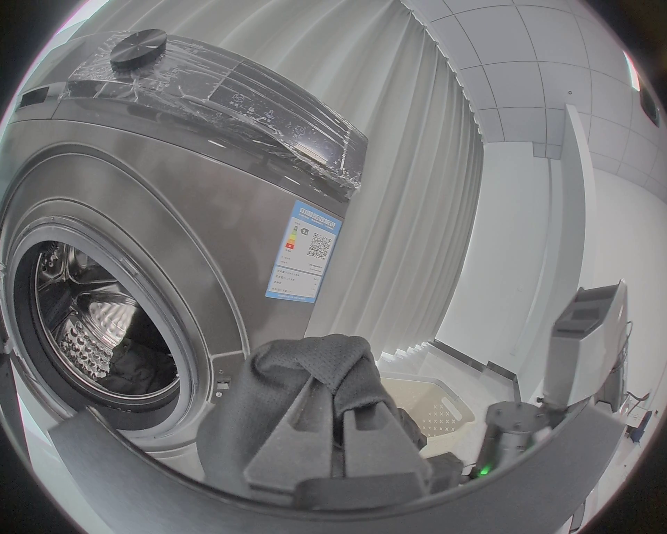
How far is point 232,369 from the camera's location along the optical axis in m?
0.191

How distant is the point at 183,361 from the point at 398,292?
46.80 inches

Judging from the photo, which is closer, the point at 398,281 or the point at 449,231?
the point at 398,281

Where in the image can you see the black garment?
[279, 390]

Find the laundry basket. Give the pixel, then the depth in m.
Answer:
(434, 406), 0.521 m

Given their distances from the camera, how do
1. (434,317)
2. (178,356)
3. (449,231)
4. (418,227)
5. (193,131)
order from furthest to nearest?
(434,317) → (449,231) → (418,227) → (178,356) → (193,131)

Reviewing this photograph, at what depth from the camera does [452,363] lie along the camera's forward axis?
5.164 ft

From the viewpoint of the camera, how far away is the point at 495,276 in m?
1.625

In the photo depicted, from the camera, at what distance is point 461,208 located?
4.931ft

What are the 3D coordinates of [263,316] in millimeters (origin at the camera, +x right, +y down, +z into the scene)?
(-80, 57, 193)

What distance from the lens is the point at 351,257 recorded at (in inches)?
32.48

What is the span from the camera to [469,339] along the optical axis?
1695 mm

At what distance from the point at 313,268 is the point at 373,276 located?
763 millimetres

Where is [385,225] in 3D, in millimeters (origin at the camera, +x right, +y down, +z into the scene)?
(272, -214, 902)

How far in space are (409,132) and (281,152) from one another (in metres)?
1.052

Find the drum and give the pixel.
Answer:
[83, 306]

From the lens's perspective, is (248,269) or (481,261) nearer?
(248,269)

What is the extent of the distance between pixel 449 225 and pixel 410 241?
0.692 metres

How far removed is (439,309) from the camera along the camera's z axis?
177.5 centimetres

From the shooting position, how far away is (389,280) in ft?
3.452
